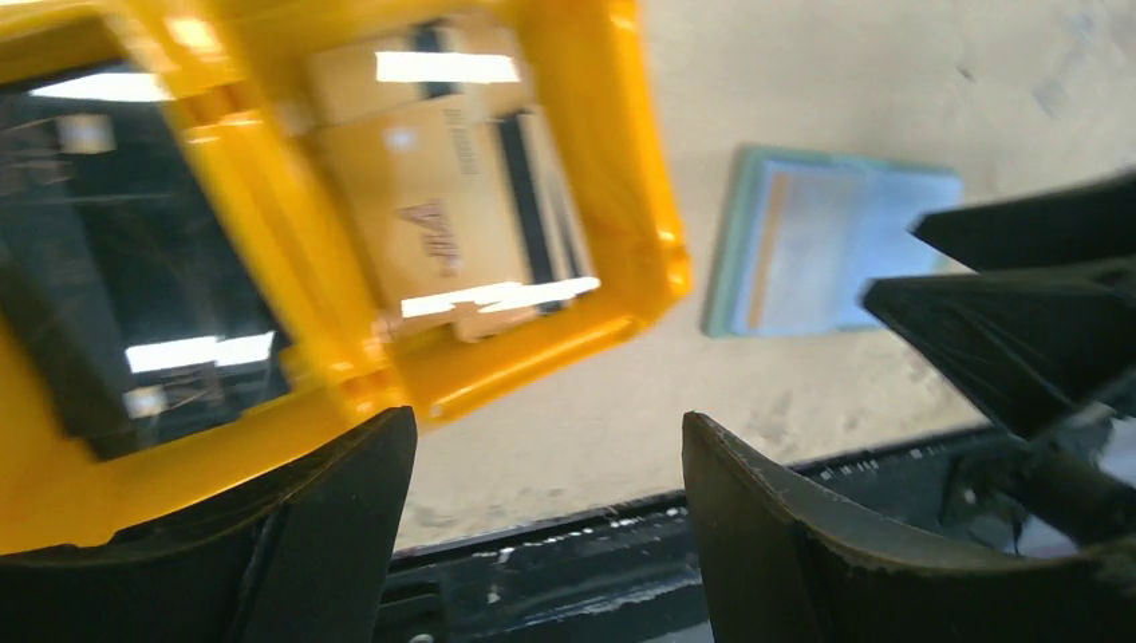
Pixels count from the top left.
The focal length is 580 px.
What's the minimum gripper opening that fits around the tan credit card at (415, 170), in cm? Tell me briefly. The tan credit card at (415, 170) measures 5.9 centimeters across.
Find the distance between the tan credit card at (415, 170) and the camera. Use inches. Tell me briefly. The distance from the camera to the tan credit card at (415, 170) is 8.5 inches.
